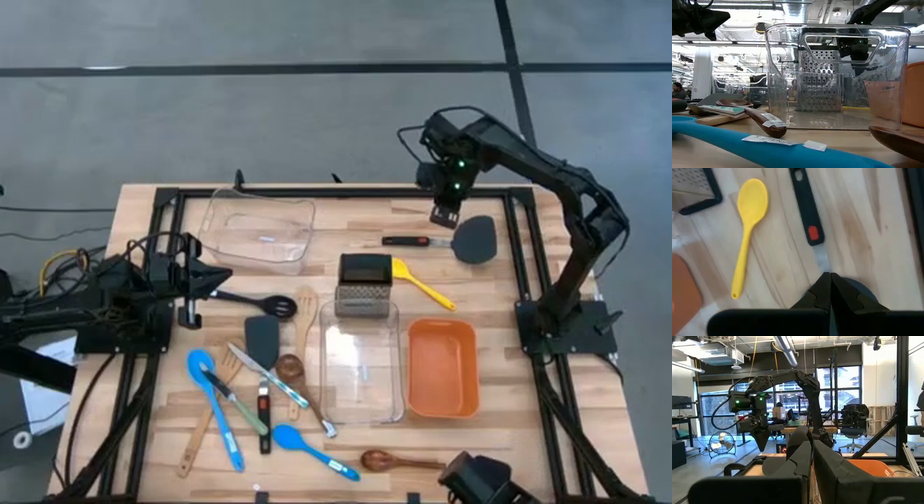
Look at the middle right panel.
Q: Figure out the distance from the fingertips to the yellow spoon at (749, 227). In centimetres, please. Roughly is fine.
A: 17 centimetres
